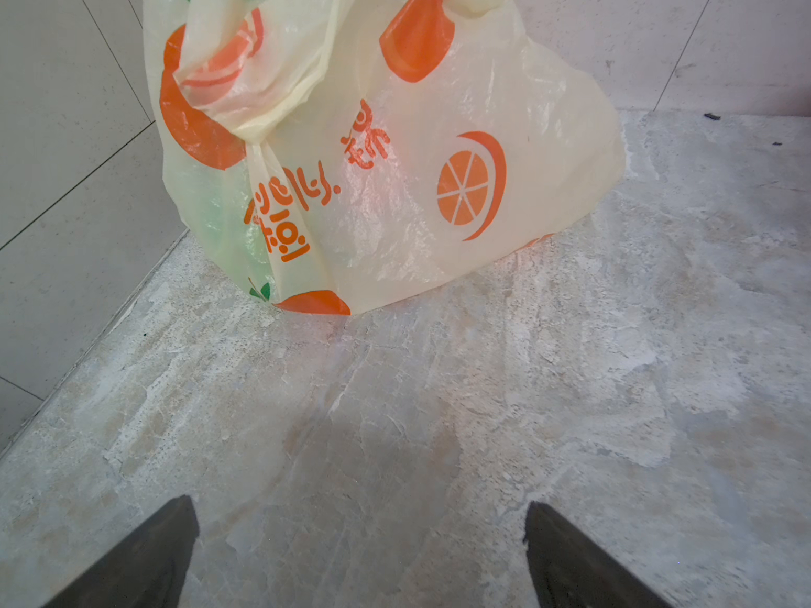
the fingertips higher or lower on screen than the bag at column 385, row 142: lower
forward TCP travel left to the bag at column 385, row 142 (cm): 11.5
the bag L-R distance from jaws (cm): right 0.9
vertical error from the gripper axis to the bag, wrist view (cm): up 7.7
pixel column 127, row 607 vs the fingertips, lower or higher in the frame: lower
